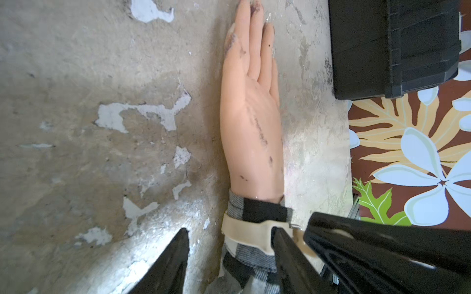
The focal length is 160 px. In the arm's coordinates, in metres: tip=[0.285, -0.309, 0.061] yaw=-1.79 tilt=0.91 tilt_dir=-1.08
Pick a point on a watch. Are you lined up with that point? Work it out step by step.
Watch: pixel (244, 225)
Where the gripper would land if lowered straight down: (189, 215)
Error right in the image ≈ 0.027 m
Error up in the image ≈ -0.004 m
Image right, in the arm's axes = (cos(yaw), sin(yaw)) = (cos(-1.79), sin(-1.79)) = (-0.217, -0.976)
Image up, in the arm's axes = (-sin(yaw), cos(yaw)) = (0.976, -0.217)
Move = error right * image right + error up * image up = 0.027 * (-0.217, -0.976) + (-0.004) * (0.976, -0.217) = (-0.010, -0.025) m
Target = tip + move = (0.285, -0.309) + (-0.010, -0.025) = (0.275, -0.334) m
Distance to move = sqrt((-0.010)^2 + (-0.025)^2) = 0.027 m
Lined up (within 0.02 m)? 0.027 >= 0.02, so no
